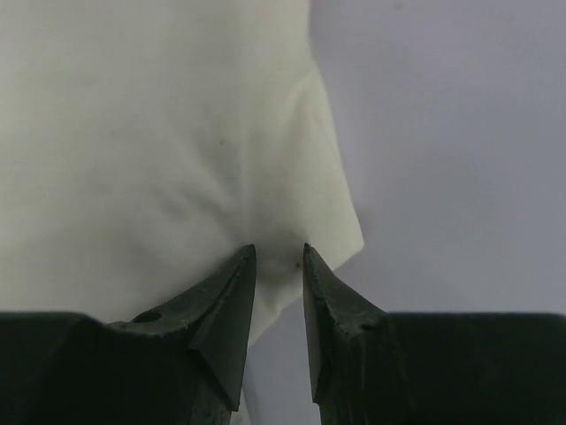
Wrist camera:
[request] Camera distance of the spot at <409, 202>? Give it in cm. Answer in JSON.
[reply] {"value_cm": 14.5}
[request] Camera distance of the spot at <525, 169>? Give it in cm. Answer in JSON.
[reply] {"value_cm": 11.4}
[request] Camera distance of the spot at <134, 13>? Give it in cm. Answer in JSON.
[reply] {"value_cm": 11.8}
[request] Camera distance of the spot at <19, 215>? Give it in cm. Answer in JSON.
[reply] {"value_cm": 13.1}
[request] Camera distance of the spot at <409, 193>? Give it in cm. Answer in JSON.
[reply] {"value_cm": 14.4}
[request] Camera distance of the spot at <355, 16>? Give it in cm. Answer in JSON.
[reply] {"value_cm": 12.8}
